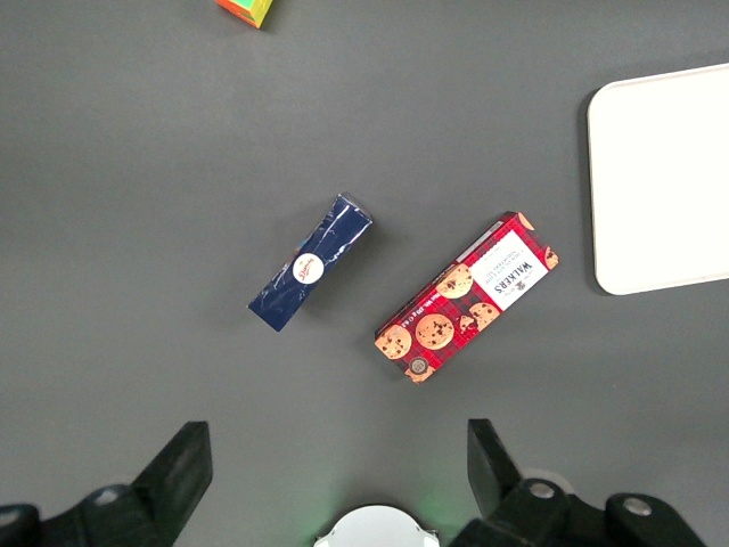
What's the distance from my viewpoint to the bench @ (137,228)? Estimated at 52.6 cm.
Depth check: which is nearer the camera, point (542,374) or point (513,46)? Point (513,46) is nearer the lens.
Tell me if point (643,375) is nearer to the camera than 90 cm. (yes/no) Yes
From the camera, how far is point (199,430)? Somewhere near 14.2 cm.
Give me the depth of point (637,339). 57.6 cm or so.
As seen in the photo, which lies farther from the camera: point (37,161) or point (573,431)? That would be point (573,431).
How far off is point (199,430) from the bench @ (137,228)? About 45.7 cm, straight-line.
